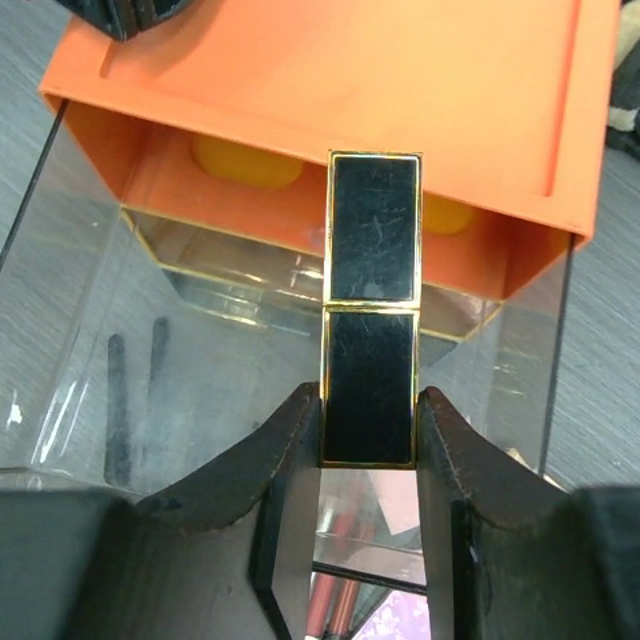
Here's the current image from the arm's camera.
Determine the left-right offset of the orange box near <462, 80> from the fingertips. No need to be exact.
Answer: Right 3cm
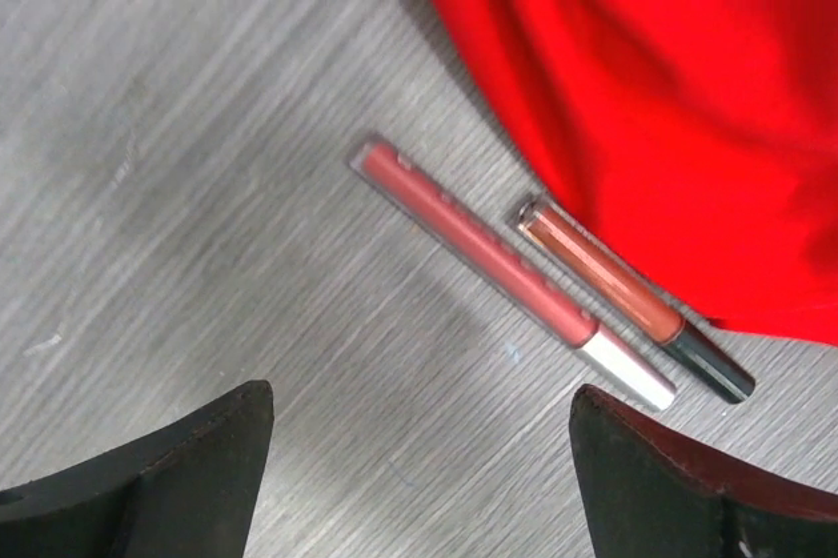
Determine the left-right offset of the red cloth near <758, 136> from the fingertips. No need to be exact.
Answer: Right 8cm
